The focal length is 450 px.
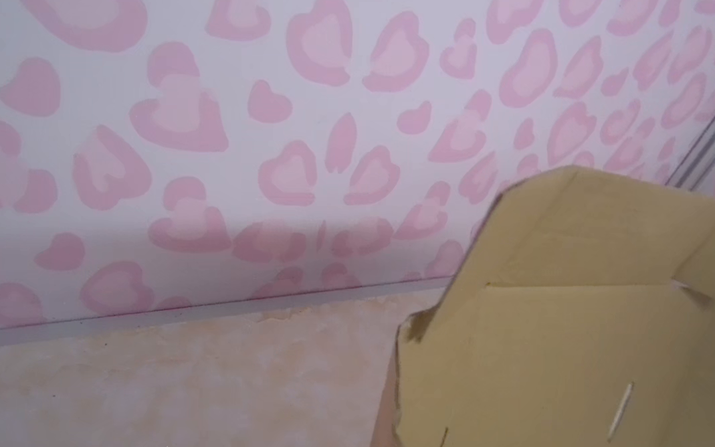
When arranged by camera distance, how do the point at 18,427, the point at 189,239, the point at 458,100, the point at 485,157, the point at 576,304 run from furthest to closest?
the point at 485,157 → the point at 458,100 → the point at 189,239 → the point at 18,427 → the point at 576,304

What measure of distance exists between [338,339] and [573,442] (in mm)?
259

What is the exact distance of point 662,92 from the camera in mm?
588

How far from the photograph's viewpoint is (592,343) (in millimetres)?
207

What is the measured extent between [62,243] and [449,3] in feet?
1.208

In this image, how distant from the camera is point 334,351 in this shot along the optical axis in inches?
16.97

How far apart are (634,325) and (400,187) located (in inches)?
11.76

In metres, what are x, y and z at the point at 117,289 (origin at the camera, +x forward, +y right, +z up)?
(0.411, -0.217, -0.058)

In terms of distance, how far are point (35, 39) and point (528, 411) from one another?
0.348 m

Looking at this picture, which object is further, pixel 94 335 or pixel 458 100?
pixel 458 100

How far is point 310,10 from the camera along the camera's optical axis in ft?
1.179

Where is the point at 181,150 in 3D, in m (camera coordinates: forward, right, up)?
(0.372, -0.138, 0.051)

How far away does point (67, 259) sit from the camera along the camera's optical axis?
1.239 feet

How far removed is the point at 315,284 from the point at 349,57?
232 millimetres

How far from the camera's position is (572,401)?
21.4 cm

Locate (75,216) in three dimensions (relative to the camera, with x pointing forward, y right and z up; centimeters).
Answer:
(36.4, -22.0, 0.3)

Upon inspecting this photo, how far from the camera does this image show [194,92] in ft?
1.160

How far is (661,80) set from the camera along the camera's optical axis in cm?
57.3

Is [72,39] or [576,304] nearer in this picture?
[576,304]

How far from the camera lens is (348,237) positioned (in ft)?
1.631

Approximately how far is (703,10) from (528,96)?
0.241m

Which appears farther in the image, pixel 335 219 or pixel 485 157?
pixel 485 157

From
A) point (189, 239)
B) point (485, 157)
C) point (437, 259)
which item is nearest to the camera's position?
point (189, 239)
